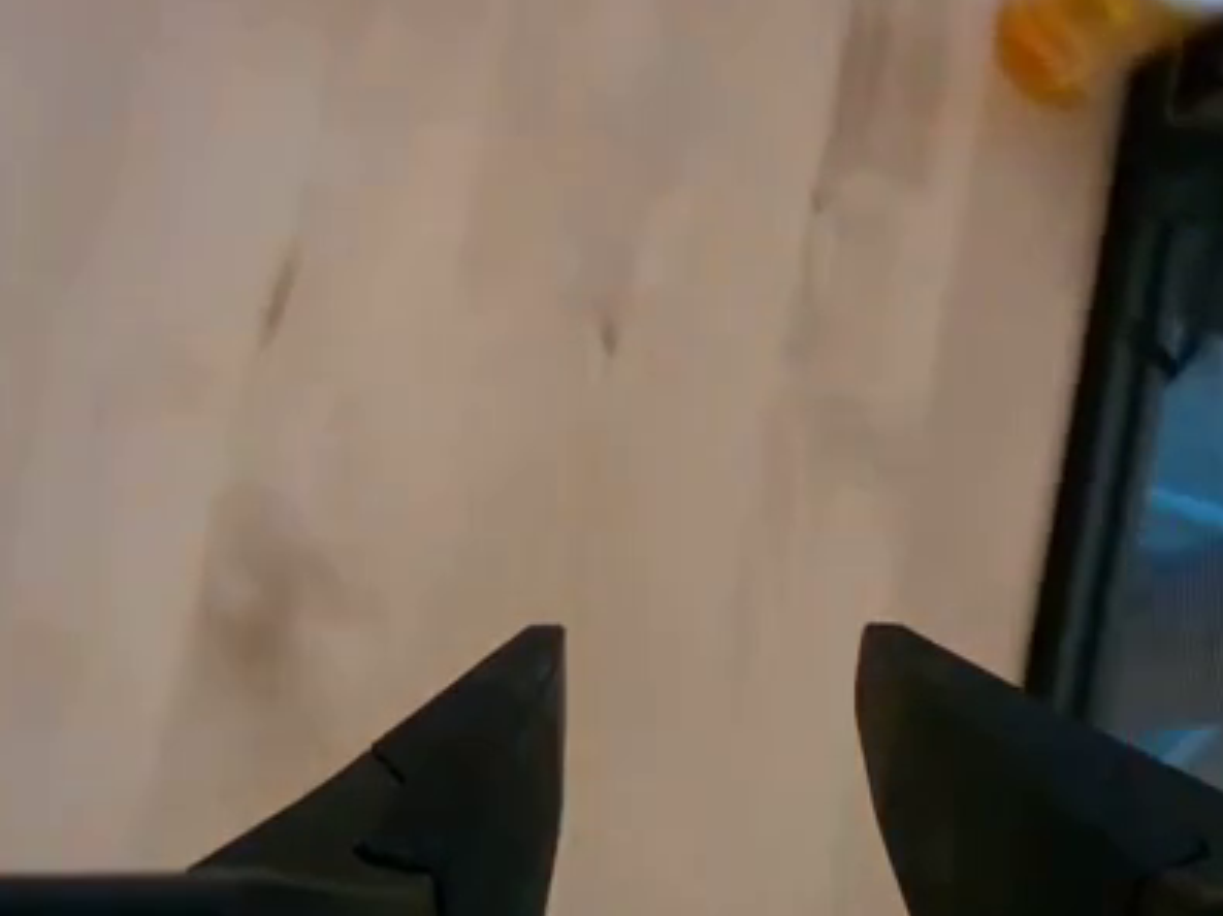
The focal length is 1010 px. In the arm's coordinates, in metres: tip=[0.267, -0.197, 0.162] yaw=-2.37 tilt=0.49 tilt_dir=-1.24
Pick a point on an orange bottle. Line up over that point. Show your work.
Orange bottle: pixel (1131, 1)
Spot straight below the gripper: (516, 629)
Gap right in the picture ≈ 0.150 m
Gap up in the picture ≈ 0.163 m
Picture right, in the arm's axes = (cos(yaw), sin(yaw)) = (cos(-2.37), sin(-2.37)) = (-0.717, -0.697)
Picture up, in the arm's axes = (-sin(yaw), cos(yaw)) = (0.697, -0.717)
Move = gap right · picture right + gap up · picture up = 0.150 · (-0.717, -0.697) + 0.163 · (0.697, -0.717) = (0.006, -0.221) m
New position = tip + move = (0.267, -0.197) + (0.006, -0.221) = (0.273, -0.418) m
Length of the move = √(0.006² + (-0.221)²) = 0.221 m
Lined up before the move (within 0.02 m)? 0.221 ≥ 0.02, so no
